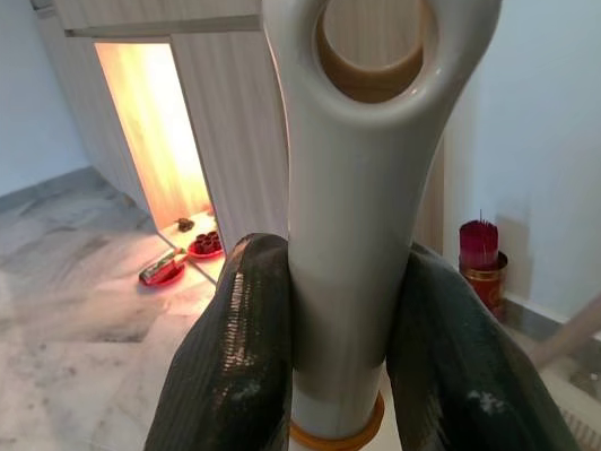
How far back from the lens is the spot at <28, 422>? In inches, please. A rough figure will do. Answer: approx. 42 in
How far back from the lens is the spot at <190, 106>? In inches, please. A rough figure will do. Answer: approx. 40 in
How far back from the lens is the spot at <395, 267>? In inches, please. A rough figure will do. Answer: approx. 3 in
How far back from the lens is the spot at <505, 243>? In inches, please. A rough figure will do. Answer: approx. 40 in
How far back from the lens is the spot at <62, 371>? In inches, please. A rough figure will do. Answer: approx. 47 in
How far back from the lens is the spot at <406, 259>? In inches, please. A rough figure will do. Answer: approx. 3 in
